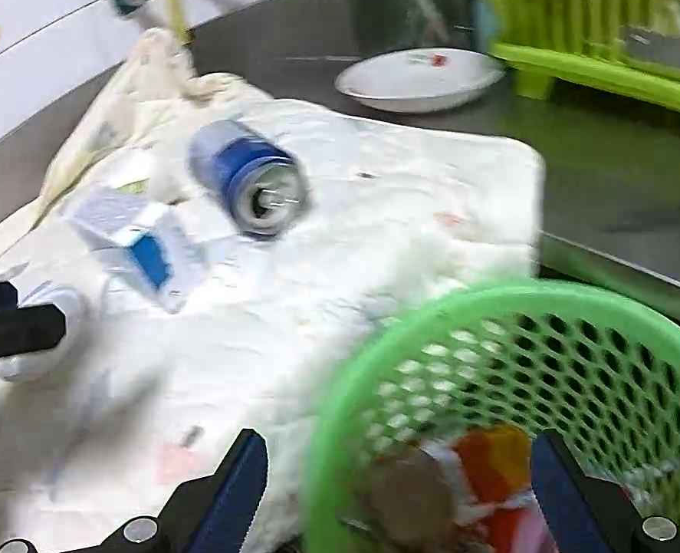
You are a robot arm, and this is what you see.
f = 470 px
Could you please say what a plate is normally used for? Serving or holding food.
The spot at 604,524 from the green dish rack near 665,18, distance? Roughly is fine. About 44 centimeters.
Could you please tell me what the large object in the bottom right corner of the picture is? It is a green plastic basket with holes in its sides.
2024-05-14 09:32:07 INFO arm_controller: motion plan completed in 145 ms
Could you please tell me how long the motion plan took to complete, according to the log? 145 ms
i need the depth for the white plate near 420,79
Roughly is fine. About 54 centimeters.
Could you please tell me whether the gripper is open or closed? It is open.
Depth reading at the steel counter near 665,194? Roughly is fine. About 31 centimeters.
